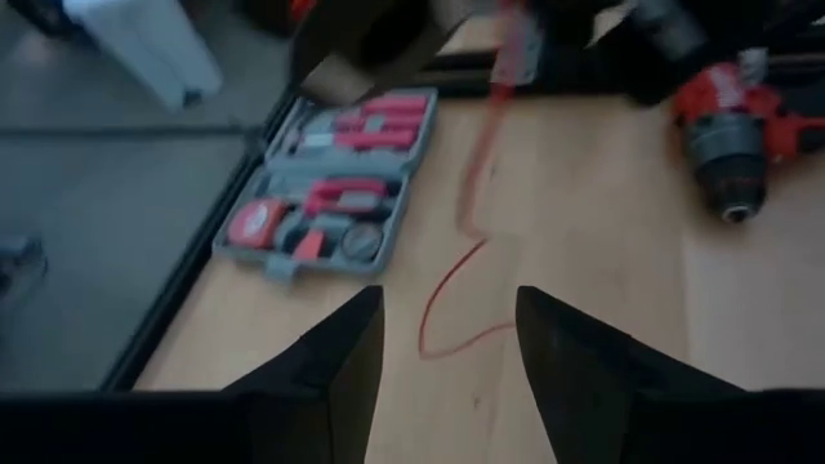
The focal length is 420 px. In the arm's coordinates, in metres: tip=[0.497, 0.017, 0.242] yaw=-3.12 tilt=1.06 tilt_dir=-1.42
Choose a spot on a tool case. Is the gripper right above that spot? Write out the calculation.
Tool case: pixel (313, 219)
Going straight down, the gripper lands: below the picture
Error right in the picture ≈ -0.169 m
Error up in the picture ≈ 0.243 m
Picture right, in the arm's axes = (cos(yaw), sin(yaw)) = (cos(-3.12), sin(-3.12)) = (-1.000, -0.022)
Picture up, in the arm's axes = (-sin(yaw), cos(yaw)) = (0.022, -1.000)
Move = error right × picture right + error up × picture up = -0.169 × (-1.000, -0.022) + 0.243 × (0.022, -1.000) = (0.174, -0.239) m
New position = tip + move = (0.497, 0.017) + (0.174, -0.239) = (0.671, -0.222) m
Length of the move = √(0.174² + (-0.239)²) = 0.296 m
Lined up (within 0.02 m)? 0.296 ≥ 0.02, so no
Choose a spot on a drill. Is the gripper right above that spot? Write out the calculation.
Drill: pixel (745, 135)
Going straight down, the gripper lands: below the picture
Error right in the picture ≈ 0.223 m
Error up in the picture ≈ 0.217 m
Picture right, in the arm's axes = (cos(yaw), sin(yaw)) = (cos(-3.12), sin(-3.12)) = (-1.000, -0.022)
Picture up, in the arm's axes = (-sin(yaw), cos(yaw)) = (0.022, -1.000)
Move = error right × picture right + error up × picture up = 0.223 × (-1.000, -0.022) + 0.217 × (0.022, -1.000) = (-0.218, -0.222) m
New position = tip + move = (0.497, 0.017) + (-0.218, -0.222) = (0.279, -0.205) m
Length of the move = √((-0.218)² + (-0.222)²) = 0.311 m
Lined up (within 0.02 m)? 0.311 ≥ 0.02, so no
